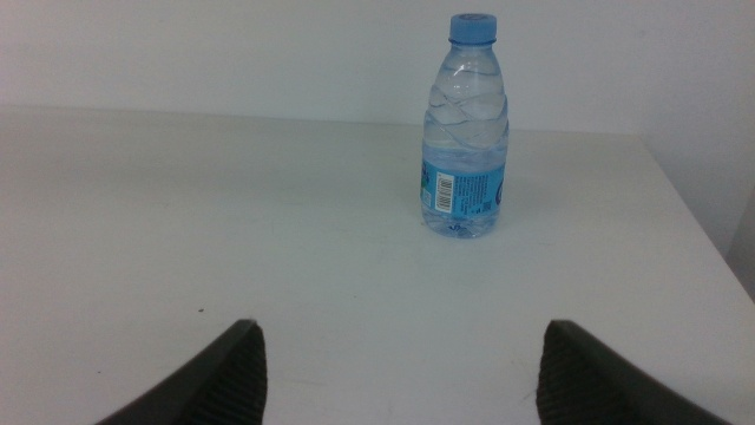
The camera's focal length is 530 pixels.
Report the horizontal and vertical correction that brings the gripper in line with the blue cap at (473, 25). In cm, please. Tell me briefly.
Correction is 5 centimetres to the right and 6 centimetres up.

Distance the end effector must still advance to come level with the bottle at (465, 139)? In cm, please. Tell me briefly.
28 centimetres from the fingertips.

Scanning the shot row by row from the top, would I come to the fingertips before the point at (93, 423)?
Yes.

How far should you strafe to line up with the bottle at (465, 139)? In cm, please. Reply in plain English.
5 centimetres to the right to line up with the bottle at (465, 139).

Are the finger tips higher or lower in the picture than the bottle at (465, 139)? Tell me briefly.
The finger tips are lower in the picture.

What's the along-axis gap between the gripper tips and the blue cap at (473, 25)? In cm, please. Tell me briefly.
Something like 27 centimetres.

